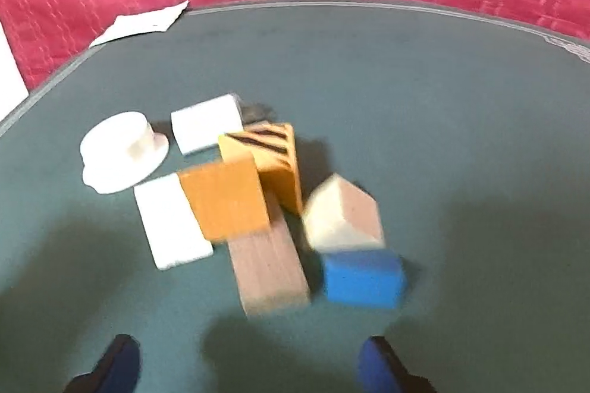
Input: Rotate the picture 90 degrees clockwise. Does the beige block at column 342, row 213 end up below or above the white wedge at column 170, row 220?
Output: below
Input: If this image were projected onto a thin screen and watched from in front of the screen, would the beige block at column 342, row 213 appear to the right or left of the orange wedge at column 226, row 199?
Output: right
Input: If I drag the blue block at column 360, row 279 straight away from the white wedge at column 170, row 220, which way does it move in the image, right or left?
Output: right
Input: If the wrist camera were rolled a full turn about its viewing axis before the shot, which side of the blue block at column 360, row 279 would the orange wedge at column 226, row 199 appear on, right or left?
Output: left
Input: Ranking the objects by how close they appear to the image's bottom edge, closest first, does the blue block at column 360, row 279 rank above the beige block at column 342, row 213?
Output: yes
